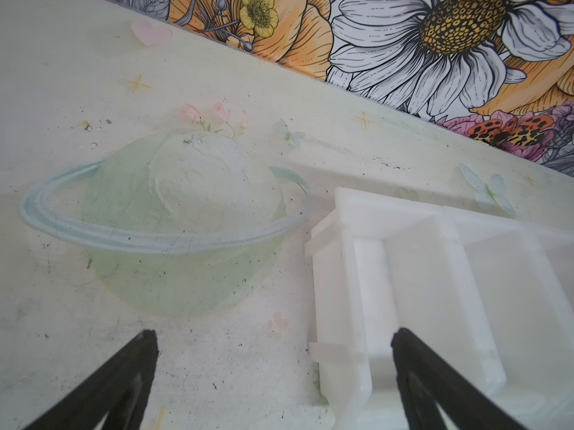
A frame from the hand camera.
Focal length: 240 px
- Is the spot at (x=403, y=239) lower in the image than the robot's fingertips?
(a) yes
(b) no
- b
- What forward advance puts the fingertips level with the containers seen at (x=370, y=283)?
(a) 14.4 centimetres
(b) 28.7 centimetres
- a
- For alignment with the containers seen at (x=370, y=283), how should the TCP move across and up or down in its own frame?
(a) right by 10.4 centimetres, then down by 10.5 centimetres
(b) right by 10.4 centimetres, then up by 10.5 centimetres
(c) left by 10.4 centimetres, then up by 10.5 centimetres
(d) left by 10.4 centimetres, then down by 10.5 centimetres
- a
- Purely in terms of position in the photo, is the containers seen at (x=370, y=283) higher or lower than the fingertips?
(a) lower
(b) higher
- b
